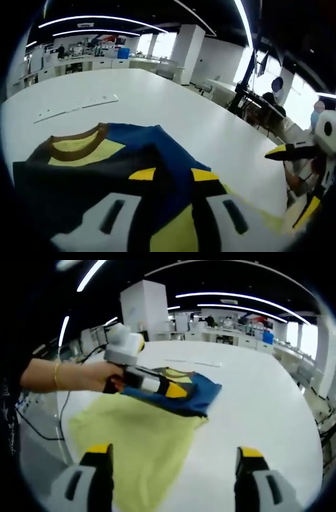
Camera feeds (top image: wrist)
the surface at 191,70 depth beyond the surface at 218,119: 370 cm
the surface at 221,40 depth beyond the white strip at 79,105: 308 cm
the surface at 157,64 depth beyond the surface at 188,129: 239 cm
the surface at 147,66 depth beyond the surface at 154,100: 218 cm
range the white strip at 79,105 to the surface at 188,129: 31 cm
